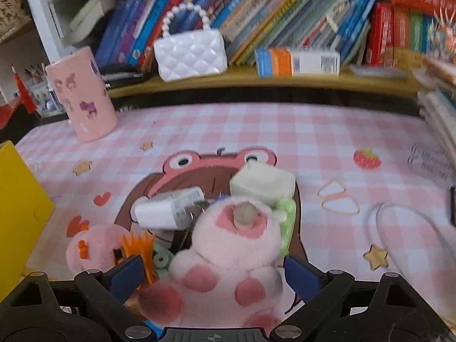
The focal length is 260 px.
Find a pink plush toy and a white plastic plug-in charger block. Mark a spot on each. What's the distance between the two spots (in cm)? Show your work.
Pink plush toy: at (91, 248), depth ≈ 18.0 cm
White plastic plug-in charger block: at (268, 183), depth ≈ 23.1 cm
Gap in the image plane ≈ 15.4 cm
Depth gap = 23.1 - 18.0 = 5.1 cm
Distance = √(gap in the image plane² + depth gap²) = √(15.4² + 5.1²) = 16.2 cm
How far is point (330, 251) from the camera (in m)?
0.201
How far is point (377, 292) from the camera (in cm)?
6.7
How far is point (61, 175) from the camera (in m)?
0.360
